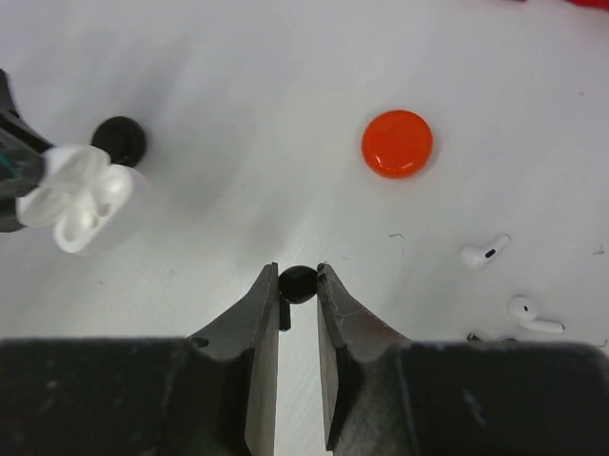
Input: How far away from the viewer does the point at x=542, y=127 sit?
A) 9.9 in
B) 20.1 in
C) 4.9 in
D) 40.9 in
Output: A
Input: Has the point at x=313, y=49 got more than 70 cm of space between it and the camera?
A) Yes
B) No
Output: B
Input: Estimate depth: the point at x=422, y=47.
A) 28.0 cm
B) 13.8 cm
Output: A
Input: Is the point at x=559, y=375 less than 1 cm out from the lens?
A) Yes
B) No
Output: B
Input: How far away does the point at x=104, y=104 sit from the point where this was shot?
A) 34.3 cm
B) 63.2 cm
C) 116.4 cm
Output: A
